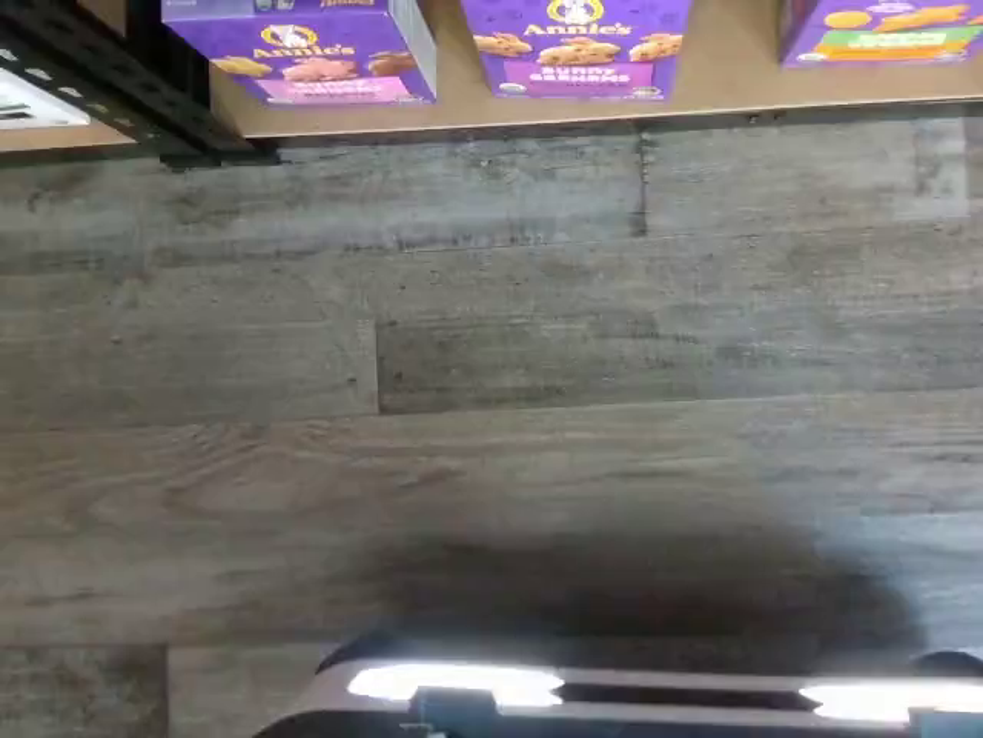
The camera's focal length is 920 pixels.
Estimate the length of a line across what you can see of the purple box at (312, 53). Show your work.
Physical span ≈ 17.3 cm
Opposite edges: (201, 53), (435, 53)
Span in the image = 435 - 201 = 234 px
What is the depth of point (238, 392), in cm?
82.7
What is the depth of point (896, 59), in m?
0.70
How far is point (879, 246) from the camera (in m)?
0.77
